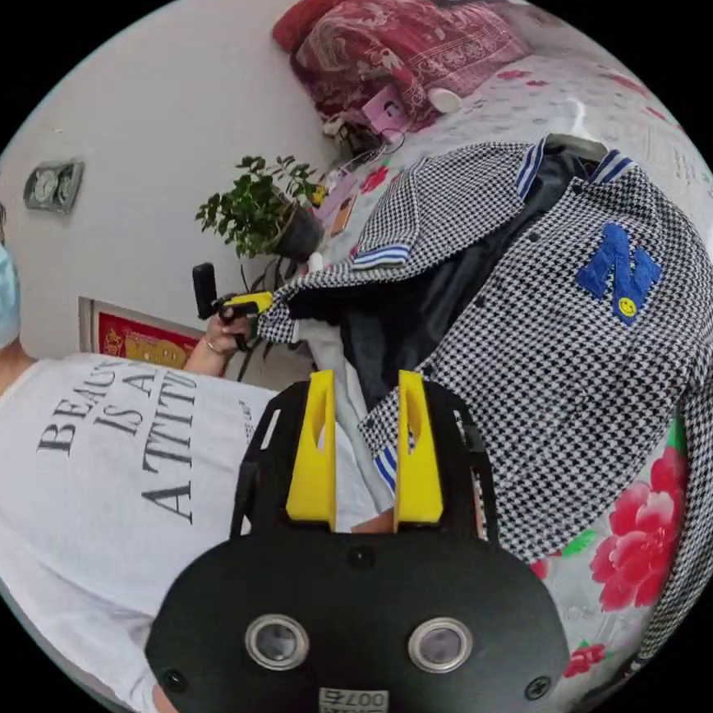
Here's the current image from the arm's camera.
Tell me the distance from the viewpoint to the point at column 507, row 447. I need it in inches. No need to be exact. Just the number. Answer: 9
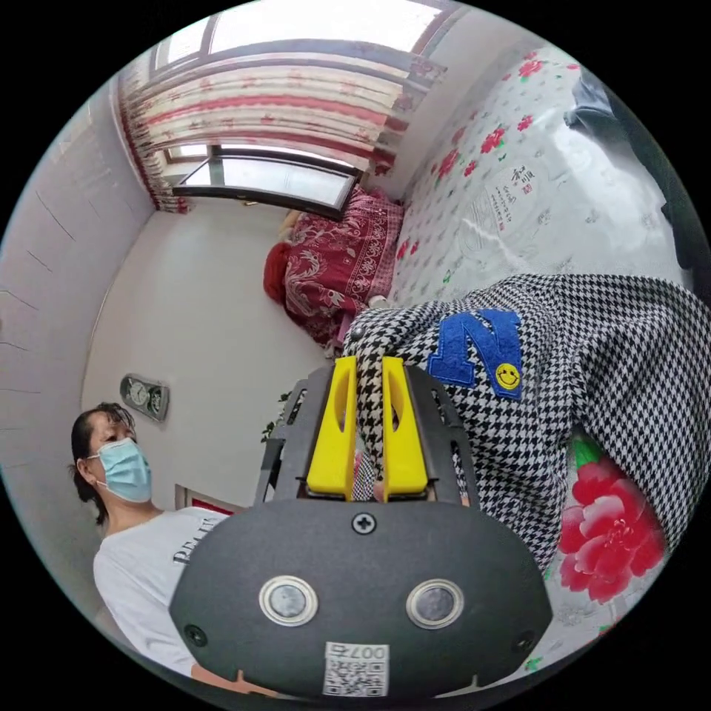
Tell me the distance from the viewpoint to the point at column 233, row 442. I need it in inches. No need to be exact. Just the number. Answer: 54
